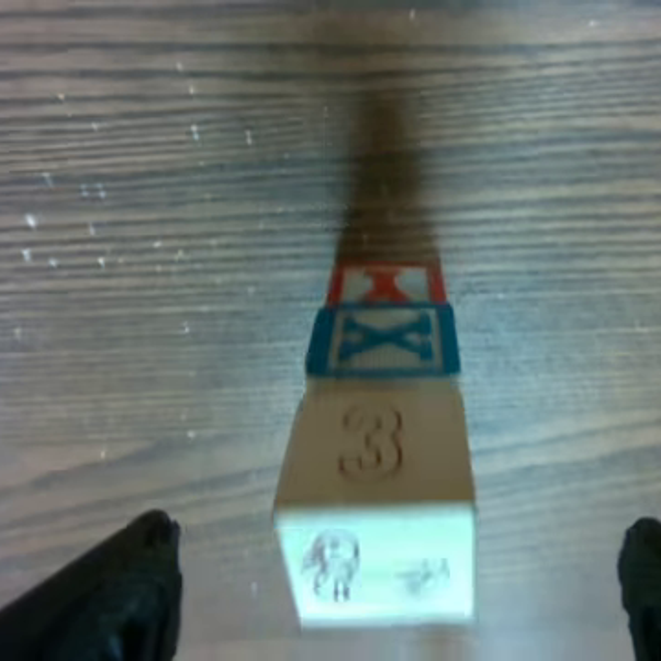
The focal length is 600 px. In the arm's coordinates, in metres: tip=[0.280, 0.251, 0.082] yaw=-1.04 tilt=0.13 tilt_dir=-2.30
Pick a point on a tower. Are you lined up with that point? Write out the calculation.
Tower: at (380, 458)
Spot straight below the gripper: (413, 546)
Gap right in the image ≈ -0.006 m
Gap up in the image ≈ 0.008 m
Image right, in the arm's axes = (cos(yaw), sin(yaw)) = (cos(-1.04), sin(-1.04)) = (0.506, -0.862)
Image up, in the arm's axes = (-sin(yaw), cos(yaw)) = (0.862, 0.506)
Move = gap right × image right + gap up × image up = -0.006 × (0.506, -0.862) + 0.008 × (0.862, 0.506) = (0.004, 0.009) m
New position = tip + move = (0.280, 0.251) + (0.004, 0.009) = (0.284, 0.260) m
Length of the move = √(0.004² + 0.009²) = 0.010 m
Lined up (within 0.02 m)? 0.010 < 0.02, so yes
